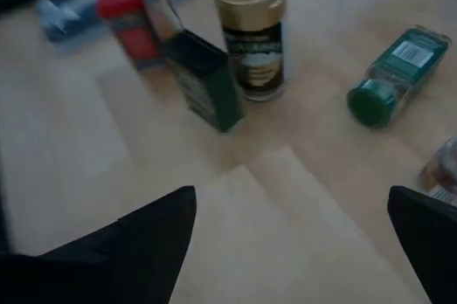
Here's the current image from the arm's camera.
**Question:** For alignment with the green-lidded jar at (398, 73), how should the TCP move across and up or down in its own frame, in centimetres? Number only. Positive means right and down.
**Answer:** (10.7, -3.0)

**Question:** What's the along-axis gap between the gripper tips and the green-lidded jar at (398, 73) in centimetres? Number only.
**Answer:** 16.0

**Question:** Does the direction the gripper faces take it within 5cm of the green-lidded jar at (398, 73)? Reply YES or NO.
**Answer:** NO

